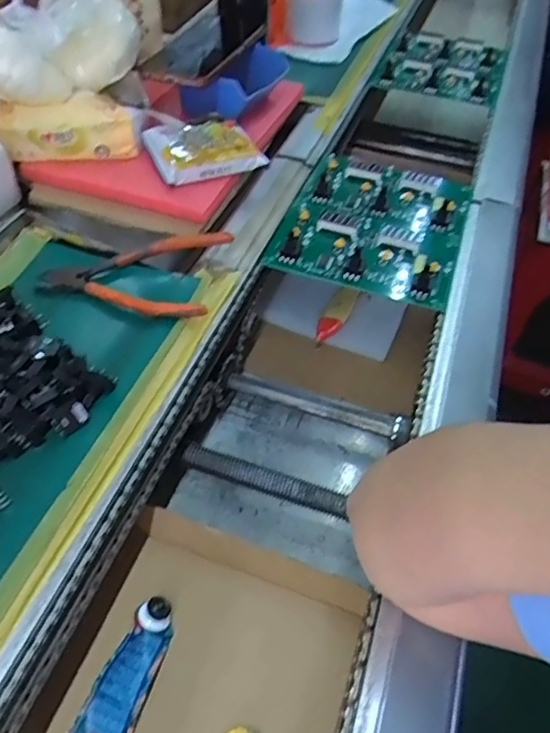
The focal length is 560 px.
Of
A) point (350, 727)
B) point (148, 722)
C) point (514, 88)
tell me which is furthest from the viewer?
point (514, 88)

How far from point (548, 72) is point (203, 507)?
1.69 m

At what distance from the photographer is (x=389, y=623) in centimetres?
29.9

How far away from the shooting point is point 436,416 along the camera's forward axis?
395 millimetres

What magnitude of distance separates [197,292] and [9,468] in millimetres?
194

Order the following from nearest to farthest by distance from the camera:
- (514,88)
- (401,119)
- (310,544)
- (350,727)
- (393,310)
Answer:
(350,727)
(310,544)
(393,310)
(514,88)
(401,119)

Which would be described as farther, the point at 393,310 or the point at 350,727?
the point at 393,310

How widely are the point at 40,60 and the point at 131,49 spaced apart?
0.315 ft

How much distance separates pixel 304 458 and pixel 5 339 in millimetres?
263

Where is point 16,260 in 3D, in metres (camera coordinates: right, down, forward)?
(-0.226, -0.093, 0.493)

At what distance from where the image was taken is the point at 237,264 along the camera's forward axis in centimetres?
49.2

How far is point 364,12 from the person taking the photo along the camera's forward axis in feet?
3.07

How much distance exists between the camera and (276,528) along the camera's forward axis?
45.4 centimetres

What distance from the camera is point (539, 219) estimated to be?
107.7cm

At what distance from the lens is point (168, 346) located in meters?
0.42

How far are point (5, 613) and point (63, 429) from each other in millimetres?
113

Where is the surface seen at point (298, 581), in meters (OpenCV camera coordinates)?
(0.017, 0.155, 0.405)

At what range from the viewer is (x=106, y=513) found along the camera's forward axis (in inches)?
13.70

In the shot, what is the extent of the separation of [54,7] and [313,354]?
39.2 centimetres

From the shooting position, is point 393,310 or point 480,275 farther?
point 393,310

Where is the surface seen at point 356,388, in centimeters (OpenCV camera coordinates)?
(8.7, 2.4, 59.9)

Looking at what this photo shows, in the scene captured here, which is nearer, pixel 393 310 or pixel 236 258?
pixel 236 258

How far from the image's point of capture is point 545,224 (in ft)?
3.50
